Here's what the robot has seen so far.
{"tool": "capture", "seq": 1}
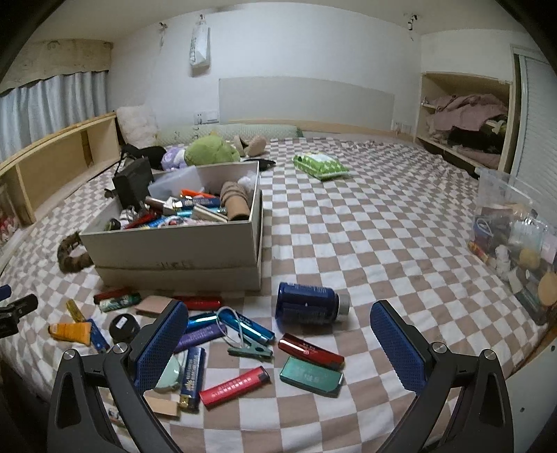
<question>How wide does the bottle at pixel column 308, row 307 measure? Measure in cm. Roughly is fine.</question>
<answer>5 centimetres</answer>
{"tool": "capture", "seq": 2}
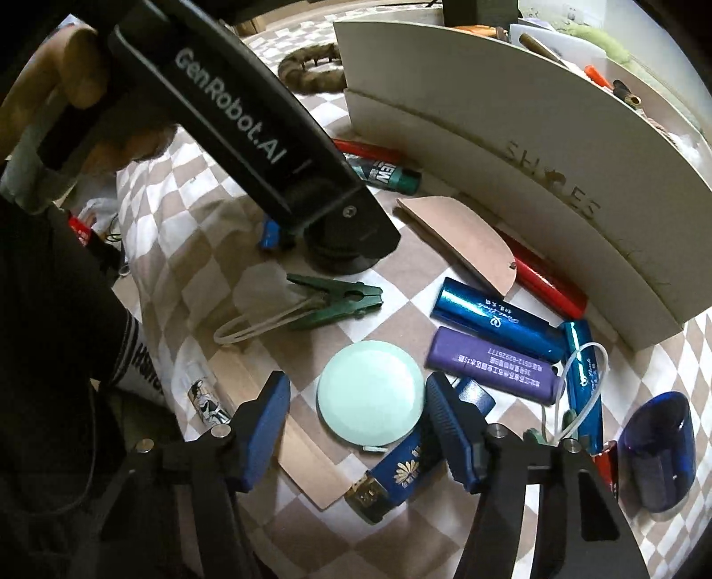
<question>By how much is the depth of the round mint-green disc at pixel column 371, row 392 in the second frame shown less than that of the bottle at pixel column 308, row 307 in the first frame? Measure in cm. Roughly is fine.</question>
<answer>13 centimetres</answer>
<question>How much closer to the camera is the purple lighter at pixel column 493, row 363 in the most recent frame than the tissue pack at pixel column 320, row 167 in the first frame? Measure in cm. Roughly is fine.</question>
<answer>52 centimetres</answer>
